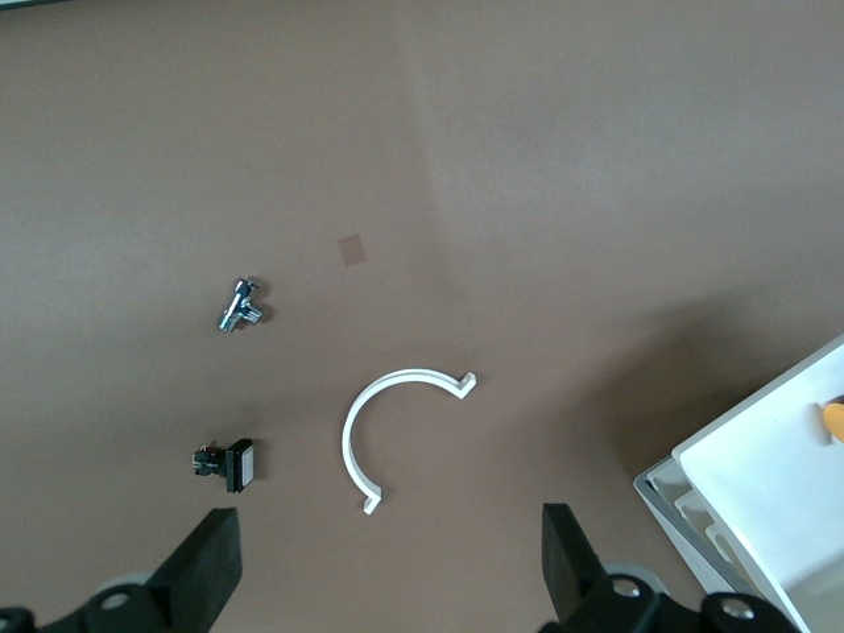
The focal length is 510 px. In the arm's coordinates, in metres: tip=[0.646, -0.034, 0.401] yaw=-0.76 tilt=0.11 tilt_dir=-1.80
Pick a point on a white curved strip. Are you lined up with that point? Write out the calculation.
White curved strip: pixel (438, 379)
Going straight down, the gripper lands at: (395, 311)
Gap right in the picture ≈ 0.045 m
Gap up in the picture ≈ -0.075 m
Picture right, in the arm's axes = (cos(yaw), sin(yaw)) = (cos(-0.76), sin(-0.76)) = (0.725, -0.689)
Picture up, in the arm's axes = (-sin(yaw), cos(yaw)) = (0.689, 0.725)
Move = gap right · picture right + gap up · picture up = 0.045 · (0.725, -0.689) + (-0.075) · (0.689, 0.725) = (-0.019, -0.085) m
New position = tip + move = (0.646, -0.034) + (-0.019, -0.085) = (0.627, -0.119) m
Distance to move = √((-0.019)² + (-0.085)²) = 0.087 m
Lined up (within 0.02 m)? 0.087 ≥ 0.02, so no
